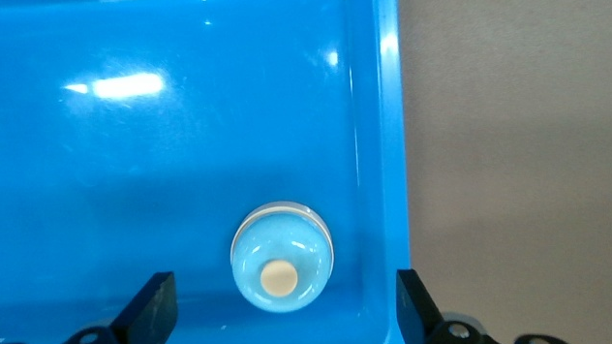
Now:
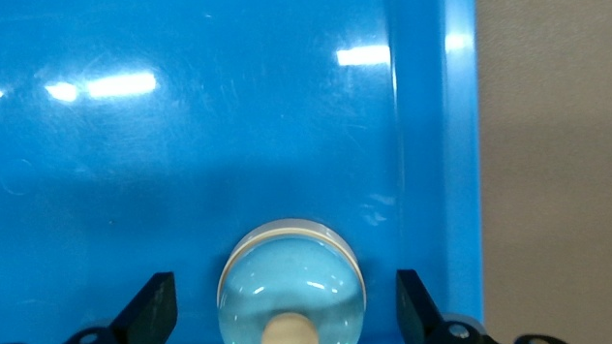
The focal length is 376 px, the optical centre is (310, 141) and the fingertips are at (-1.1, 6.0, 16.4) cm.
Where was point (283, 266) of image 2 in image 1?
[275, 232]
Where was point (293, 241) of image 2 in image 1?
[283, 216]
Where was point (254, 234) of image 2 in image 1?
[256, 211]
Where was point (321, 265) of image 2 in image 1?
[302, 232]
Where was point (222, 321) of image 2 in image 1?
[234, 269]
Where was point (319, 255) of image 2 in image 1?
[300, 225]
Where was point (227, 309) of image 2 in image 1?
[237, 261]
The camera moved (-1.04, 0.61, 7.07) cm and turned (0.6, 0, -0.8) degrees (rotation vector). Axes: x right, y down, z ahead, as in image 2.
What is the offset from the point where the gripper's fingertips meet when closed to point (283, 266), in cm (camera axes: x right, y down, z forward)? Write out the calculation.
Match in image 1: (275, 232)
Lens distortion: small
Corrected for the turn = (275, 232) rotated by (-0.6, 0, 0.8) degrees = (274, 236)
Parallax in y = 236 - 266 = -30 px
Pixels from centre = 236 - 141 = 95 px
Depth = (focal length × move down - pixels from centre × move ahead) / parallax = (376 × 0.61 - 95 × 7.07) / (-30) = (229.36 - 671.65) / (-30) = -442.29 / (-30) = 14.7 cm
Right of the camera = (x - centre x) × depth / focal length = (283 - 310) × 14.7 / 376 = -1.1 cm
Down from the camera = (y - centre y) × depth / focal length = (266 - 141) × 14.7 / 376 = 4.9 cm
From the fingertips = (right, down, depth) - fingertips = (-1.1, 4.9, 14.7) - (-1.1, 6.0, 16.4) = (0.0, -1.1, -1.7) cm
Is that point where the fingertips would close? maybe
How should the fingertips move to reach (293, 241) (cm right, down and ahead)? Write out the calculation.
Match in image 1: (283, 216)
Lens distortion: small
Corrected for the turn = (283, 216) rotated by (-0.6, 0, 0.8) degrees = (282, 220)
Parallax in y = 220 - 241 = -21 px
Pixels from centre = 220 - 141 = 79 px
Depth = (focal length × move down - pixels from centre × move ahead) / parallax = (376 × 0.61 - 79 × 7.07) / (-21) = (229.36 - 558.53) / (-21) = -329.17 / (-21) = 15.7 cm
Right of the camera = (x - centre x) × depth / focal length = (293 - 310) × 15.7 / 376 = -0.7 cm
Down from the camera = (y - centre y) × depth / focal length = (241 - 141) × 15.7 / 376 = 4.2 cm
From the fingertips = (right, down, depth) - fingertips = (-0.7, 4.2, 15.7) - (-1.1, 6.0, 16.4) = (0.4, -1.8, -0.7) cm
Is that point where the fingertips would close? no
